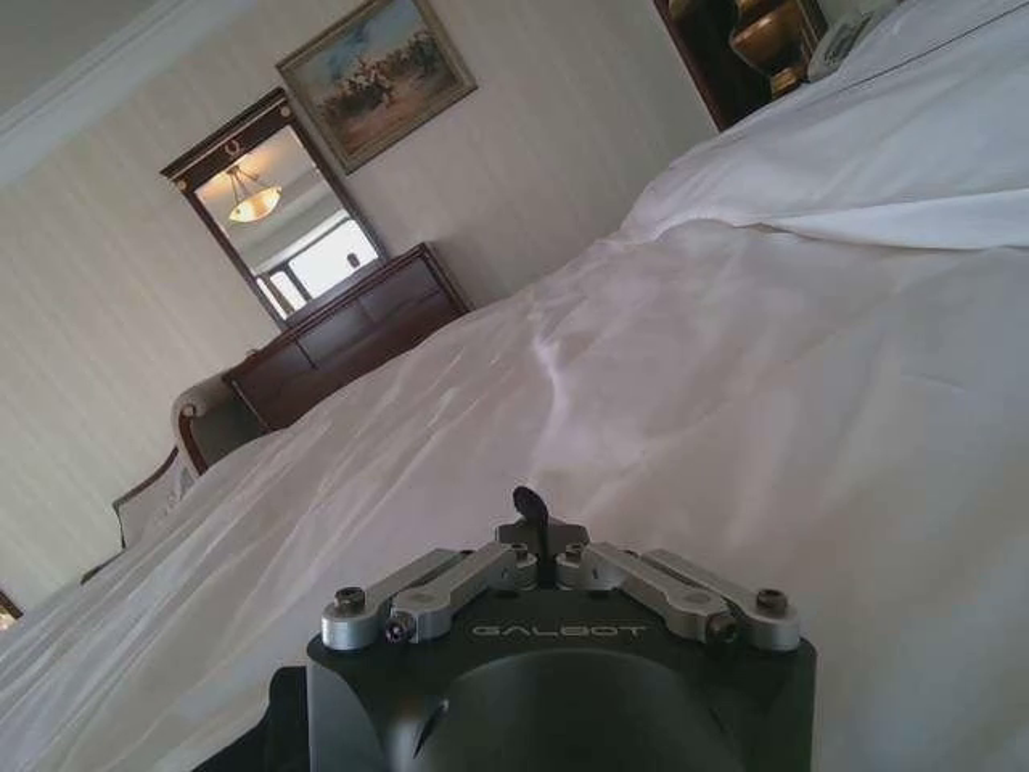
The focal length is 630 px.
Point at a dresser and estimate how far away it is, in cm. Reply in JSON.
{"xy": [405, 298], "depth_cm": 285.6}
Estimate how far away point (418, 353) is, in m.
1.298
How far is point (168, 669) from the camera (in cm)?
42.5
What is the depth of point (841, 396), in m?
0.238
